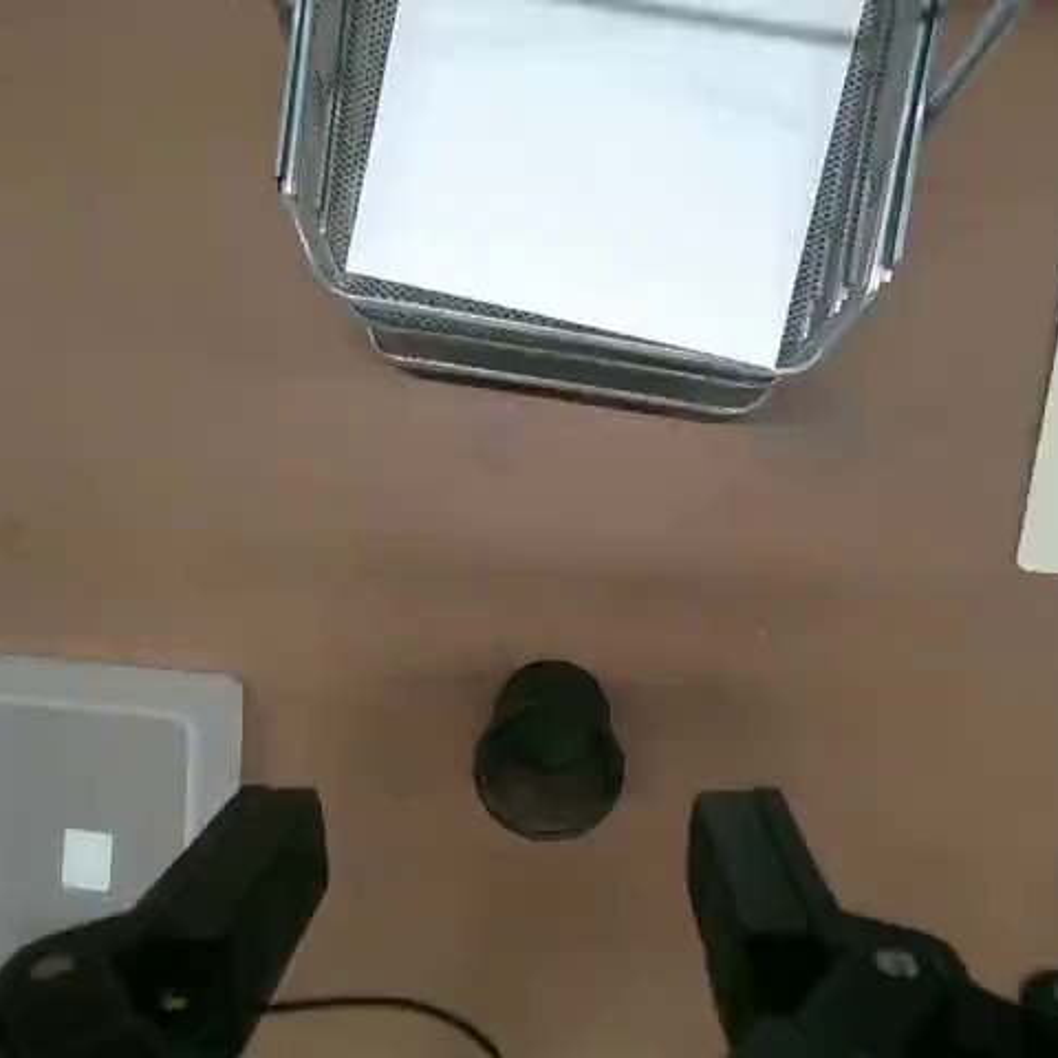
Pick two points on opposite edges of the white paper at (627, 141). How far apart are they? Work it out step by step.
Real size ≈ 20.9 cm
Endpoints: (384, 86), (817, 184)
Size in pixels = √((817 - 384)² + (184 - 86)²) = 444 px
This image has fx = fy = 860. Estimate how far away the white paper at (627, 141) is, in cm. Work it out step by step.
Depth = focal length · real size / size in pixels = 860 · 20.9 / 444 = 40.5 cm
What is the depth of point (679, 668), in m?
0.597
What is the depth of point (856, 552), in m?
0.585
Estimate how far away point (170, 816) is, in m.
0.612
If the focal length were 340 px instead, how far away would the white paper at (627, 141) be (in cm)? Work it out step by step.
Depth = focal length · real size / size in pixels = 340 · 20.9 / 444 = 16.0 cm
